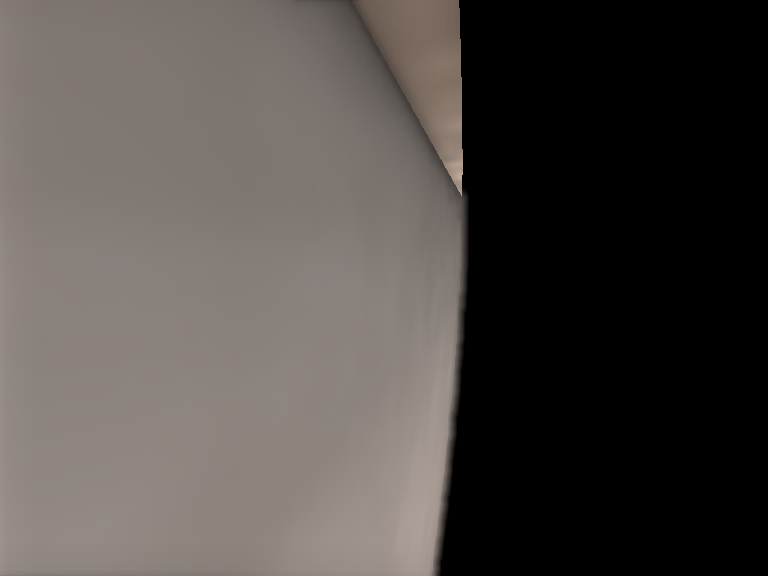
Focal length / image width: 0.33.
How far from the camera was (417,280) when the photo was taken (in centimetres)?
39.6

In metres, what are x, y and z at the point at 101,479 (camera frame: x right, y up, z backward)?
(-0.081, -0.055, -0.080)

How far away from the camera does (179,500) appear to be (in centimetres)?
10.1

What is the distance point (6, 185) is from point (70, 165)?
0.043ft

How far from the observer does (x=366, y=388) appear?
0.249 meters

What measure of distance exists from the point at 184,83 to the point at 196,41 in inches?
0.69

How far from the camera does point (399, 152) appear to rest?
302 millimetres

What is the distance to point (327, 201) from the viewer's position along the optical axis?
0.179 m

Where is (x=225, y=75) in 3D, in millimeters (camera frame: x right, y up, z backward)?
(-62, 84, -110)

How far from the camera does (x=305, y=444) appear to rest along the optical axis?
16.9 cm

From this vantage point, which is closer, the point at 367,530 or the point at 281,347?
the point at 281,347

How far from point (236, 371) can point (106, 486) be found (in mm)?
48

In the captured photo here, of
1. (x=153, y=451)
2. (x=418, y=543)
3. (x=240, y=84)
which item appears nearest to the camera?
(x=153, y=451)

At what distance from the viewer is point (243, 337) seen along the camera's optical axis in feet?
0.406

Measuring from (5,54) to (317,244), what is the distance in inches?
4.74

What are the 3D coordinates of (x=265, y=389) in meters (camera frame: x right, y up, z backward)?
(-0.058, -0.050, -0.137)

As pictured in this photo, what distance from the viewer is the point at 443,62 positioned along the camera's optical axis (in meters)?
0.258

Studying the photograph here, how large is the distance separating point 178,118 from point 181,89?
1.0 cm

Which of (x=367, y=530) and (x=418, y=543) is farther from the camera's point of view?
(x=418, y=543)

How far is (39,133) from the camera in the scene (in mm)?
67

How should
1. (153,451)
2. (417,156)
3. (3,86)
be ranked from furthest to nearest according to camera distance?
(417,156)
(153,451)
(3,86)

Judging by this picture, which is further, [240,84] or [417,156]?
[417,156]

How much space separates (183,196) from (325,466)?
183mm
